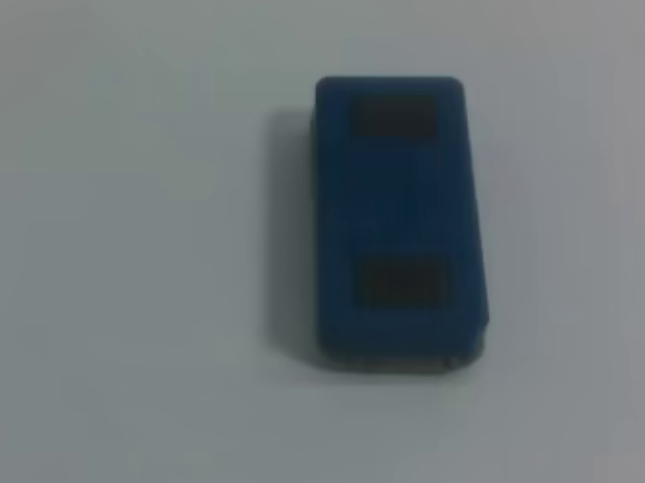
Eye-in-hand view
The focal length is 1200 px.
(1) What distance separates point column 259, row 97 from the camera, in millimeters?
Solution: 450 mm
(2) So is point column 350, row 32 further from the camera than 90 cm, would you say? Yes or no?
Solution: no
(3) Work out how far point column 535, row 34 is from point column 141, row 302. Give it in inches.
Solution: 7.4 in
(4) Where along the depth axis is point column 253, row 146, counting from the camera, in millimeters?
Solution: 438 mm
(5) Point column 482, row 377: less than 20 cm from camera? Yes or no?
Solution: no
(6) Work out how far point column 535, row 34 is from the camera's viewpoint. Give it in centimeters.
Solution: 47.3 cm
